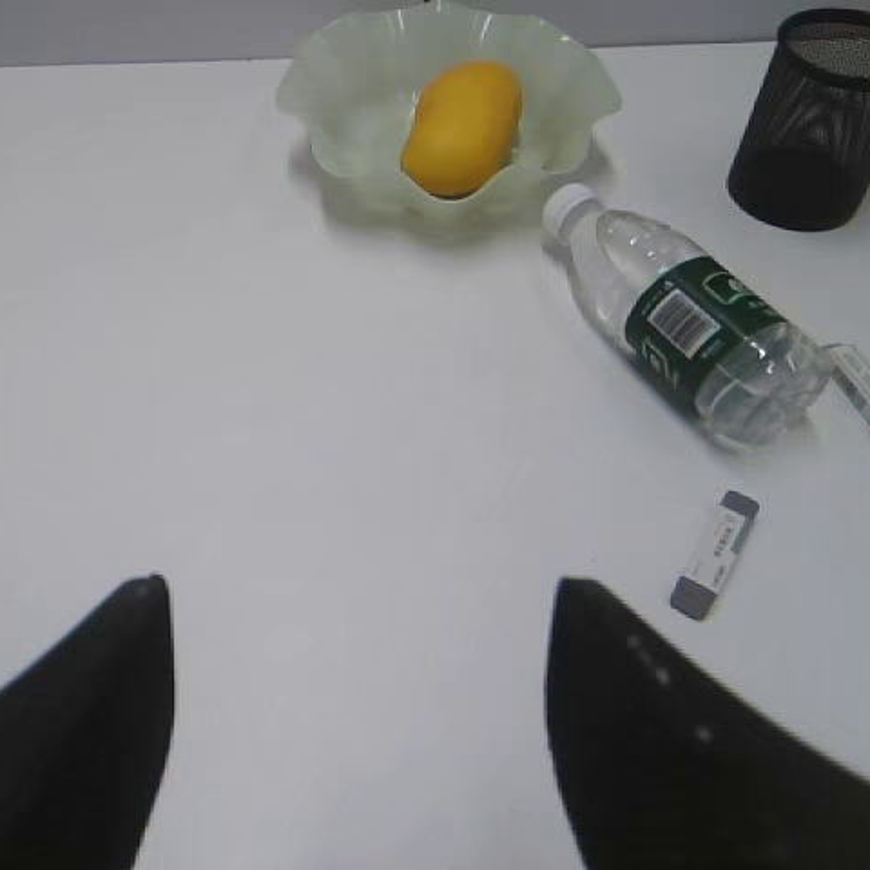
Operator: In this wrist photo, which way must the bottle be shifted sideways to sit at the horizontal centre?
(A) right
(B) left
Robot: (B)
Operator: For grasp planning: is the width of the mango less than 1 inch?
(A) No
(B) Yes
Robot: (A)
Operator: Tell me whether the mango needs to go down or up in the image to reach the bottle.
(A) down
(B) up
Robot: (A)
